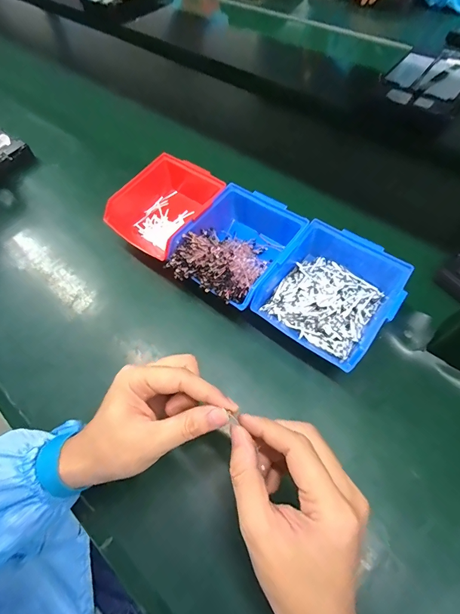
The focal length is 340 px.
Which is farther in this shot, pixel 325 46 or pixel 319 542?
pixel 325 46

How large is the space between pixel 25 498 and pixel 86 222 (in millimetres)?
348

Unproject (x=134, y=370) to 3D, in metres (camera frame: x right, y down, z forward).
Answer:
(-0.076, 0.049, 0.264)

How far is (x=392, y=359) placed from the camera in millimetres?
392

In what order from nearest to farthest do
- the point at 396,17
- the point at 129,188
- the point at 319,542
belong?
1. the point at 319,542
2. the point at 129,188
3. the point at 396,17

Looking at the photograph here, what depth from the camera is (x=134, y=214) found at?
476 mm

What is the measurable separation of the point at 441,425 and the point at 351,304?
0.15 meters

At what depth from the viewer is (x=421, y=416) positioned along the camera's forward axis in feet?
1.23

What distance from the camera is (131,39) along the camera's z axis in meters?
0.84

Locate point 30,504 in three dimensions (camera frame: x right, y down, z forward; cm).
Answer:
(-15.9, 15.6, 27.1)

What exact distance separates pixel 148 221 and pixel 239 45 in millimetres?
924

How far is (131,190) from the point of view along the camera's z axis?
44.8 centimetres

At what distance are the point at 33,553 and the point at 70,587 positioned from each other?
0.07 m

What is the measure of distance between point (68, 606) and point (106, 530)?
0.12 meters

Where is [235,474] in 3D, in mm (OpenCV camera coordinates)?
(2, 113, 240)

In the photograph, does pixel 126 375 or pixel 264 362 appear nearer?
pixel 126 375

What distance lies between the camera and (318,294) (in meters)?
0.41

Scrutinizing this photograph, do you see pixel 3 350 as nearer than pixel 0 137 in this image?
Yes

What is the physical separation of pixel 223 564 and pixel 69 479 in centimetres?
15.7

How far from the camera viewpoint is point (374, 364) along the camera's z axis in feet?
1.29

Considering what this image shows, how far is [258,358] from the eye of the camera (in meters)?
0.40

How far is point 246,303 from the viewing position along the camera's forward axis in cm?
37.5

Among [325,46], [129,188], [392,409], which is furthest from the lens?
[325,46]
